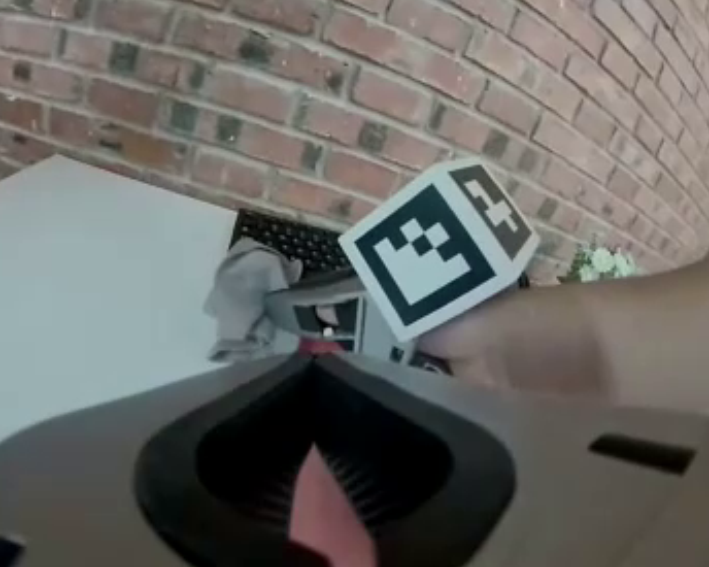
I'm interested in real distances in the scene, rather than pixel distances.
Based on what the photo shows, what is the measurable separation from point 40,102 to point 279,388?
1.762ft

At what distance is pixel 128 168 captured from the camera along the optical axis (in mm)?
358

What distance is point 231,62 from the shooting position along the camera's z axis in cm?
30.1

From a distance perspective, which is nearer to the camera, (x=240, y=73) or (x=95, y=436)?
(x=95, y=436)

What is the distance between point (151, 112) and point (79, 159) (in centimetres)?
15.0

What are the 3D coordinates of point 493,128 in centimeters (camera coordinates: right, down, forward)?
(22.1, -22.5, 42.2)

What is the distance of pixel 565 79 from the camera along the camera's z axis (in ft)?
1.271

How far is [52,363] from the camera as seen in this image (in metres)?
0.163

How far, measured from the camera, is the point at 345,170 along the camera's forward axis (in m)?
0.423

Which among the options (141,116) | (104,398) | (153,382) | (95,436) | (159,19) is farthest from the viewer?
(141,116)

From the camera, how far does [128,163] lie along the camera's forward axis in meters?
0.354

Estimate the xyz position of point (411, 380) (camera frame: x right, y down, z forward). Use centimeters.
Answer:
(1.7, 3.0, 9.8)

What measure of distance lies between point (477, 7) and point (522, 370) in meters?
0.437

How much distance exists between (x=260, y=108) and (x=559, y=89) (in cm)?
47.1

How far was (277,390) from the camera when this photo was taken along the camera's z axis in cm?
9.2

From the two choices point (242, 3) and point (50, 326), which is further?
point (242, 3)

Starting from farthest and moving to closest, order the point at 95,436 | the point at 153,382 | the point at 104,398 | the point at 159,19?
the point at 159,19
the point at 153,382
the point at 104,398
the point at 95,436

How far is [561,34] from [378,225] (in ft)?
1.631

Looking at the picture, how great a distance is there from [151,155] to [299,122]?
0.221 m

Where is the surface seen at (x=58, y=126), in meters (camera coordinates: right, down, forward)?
(-0.432, -0.205, 0.292)

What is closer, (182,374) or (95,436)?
(95,436)

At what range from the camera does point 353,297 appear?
190 millimetres

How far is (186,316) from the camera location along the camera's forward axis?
25.5cm
